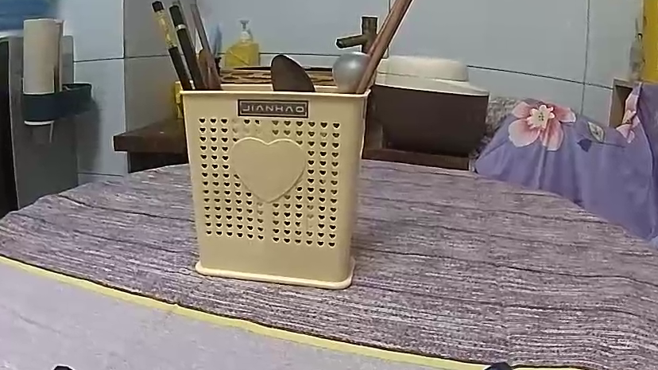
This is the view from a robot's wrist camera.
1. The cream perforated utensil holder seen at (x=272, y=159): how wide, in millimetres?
132 millimetres
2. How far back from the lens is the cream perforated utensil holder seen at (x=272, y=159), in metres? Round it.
0.36 metres
